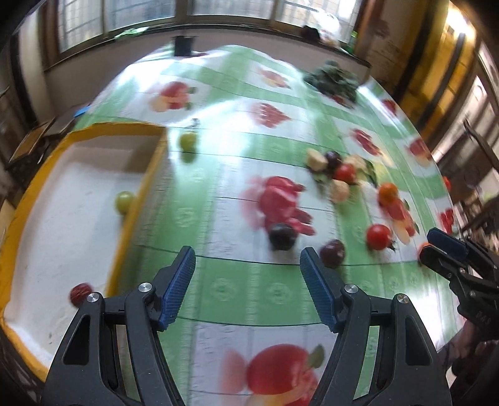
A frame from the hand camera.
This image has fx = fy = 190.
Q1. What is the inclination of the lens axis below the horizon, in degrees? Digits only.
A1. 55

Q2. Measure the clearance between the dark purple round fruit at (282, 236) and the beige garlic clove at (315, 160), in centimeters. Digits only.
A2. 10.8

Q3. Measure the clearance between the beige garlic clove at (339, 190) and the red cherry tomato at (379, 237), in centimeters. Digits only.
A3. 4.6

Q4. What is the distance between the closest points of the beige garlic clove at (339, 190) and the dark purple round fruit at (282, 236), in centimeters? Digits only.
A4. 8.0

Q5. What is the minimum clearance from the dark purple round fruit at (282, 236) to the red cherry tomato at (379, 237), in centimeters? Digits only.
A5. 9.5

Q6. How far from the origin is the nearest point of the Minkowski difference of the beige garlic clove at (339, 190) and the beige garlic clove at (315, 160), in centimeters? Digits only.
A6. 2.9

